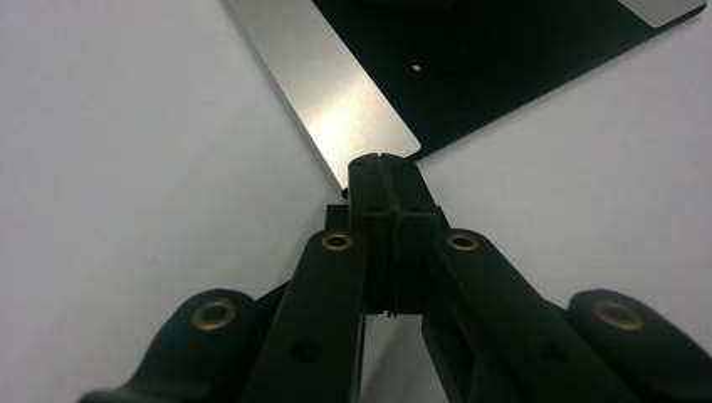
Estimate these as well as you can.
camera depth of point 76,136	0.12 metres
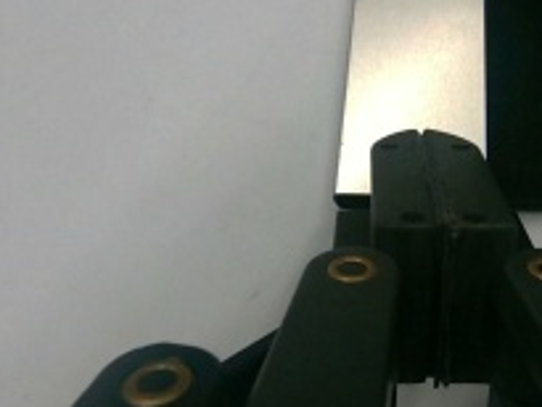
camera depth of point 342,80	0.13 metres
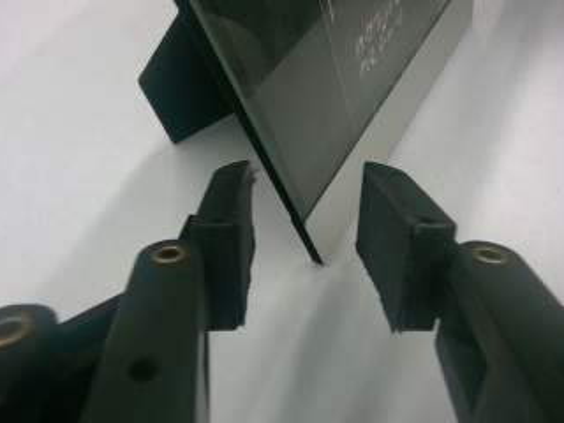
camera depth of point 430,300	0.08 metres
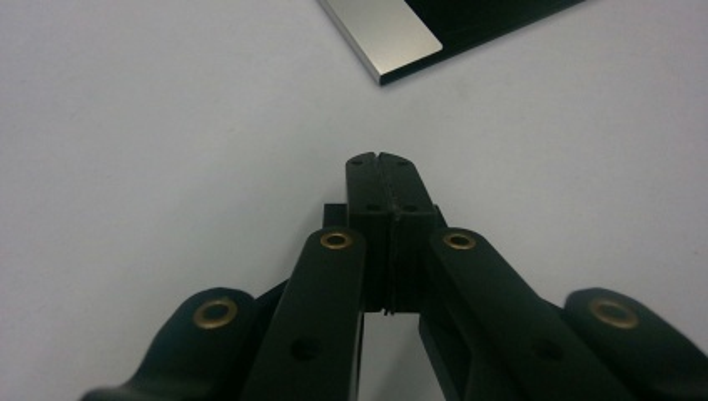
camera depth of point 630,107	0.13 metres
